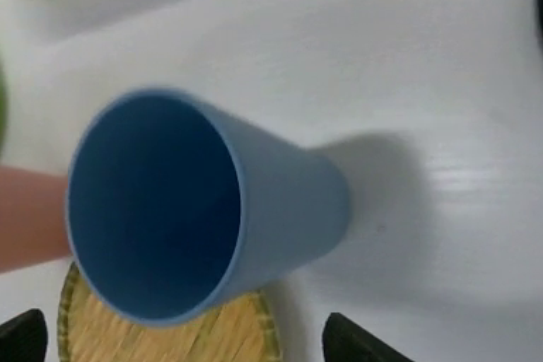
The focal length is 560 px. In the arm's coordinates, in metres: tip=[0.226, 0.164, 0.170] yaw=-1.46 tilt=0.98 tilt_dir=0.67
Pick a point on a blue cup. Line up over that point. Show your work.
Blue cup: pixel (194, 207)
Going straight down, the gripper lands at: (395, 268)
Offset right in the image ~ -0.080 m
Offset up in the image ~ 0.030 m
Image right, in the arm's axes = (cos(yaw), sin(yaw)) = (cos(-1.46), sin(-1.46)) = (0.111, -0.994)
Image up, in the arm's axes = (-sin(yaw), cos(yaw)) = (0.994, 0.111)
Move = offset right * image right + offset up * image up = -0.080 * (0.111, -0.994) + 0.030 * (0.994, 0.111) = (0.021, 0.083) m
Goal = tip + move = (0.226, 0.164) + (0.021, 0.083) = (0.247, 0.247) m
Distance to move = sqrt(0.021**2 + 0.083**2) = 0.086 m
Lined up before the move (within 0.02 m)? 0.086 >= 0.02, so no
